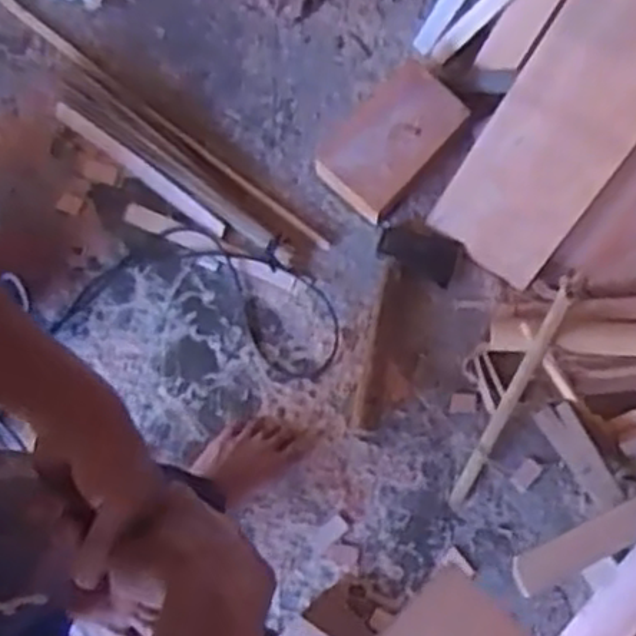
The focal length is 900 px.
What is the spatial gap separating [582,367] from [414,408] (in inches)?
9.93

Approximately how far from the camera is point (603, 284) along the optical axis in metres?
1.277

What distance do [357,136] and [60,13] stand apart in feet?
1.603

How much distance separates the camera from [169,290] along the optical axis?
4.455ft

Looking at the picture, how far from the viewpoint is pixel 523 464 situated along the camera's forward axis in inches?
50.81

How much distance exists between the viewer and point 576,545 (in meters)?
1.177

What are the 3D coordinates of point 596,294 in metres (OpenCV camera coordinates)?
(0.407, -0.035, 1.282)

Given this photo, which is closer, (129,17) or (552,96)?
(552,96)

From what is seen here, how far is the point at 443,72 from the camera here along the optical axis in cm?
137.3

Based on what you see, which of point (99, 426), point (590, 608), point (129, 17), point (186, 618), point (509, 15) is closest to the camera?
point (186, 618)

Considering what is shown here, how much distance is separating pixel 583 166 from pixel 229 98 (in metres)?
0.548

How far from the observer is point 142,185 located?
137.7cm

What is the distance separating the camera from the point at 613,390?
4.118 ft

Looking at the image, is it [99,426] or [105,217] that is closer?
[99,426]

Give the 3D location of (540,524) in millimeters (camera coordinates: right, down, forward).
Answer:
(327, 304, 1281)

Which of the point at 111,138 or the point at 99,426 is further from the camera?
the point at 111,138

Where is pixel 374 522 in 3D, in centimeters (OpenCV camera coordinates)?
(8.2, 29.5, 128.2)

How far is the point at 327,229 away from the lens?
1.370 metres

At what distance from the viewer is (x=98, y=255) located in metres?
1.369

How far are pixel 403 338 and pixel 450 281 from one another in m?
0.113

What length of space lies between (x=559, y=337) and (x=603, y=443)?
0.568 feet

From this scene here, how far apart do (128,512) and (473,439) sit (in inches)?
31.63

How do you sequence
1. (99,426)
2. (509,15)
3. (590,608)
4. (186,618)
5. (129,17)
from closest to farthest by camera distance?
(186,618) → (99,426) → (590,608) → (509,15) → (129,17)
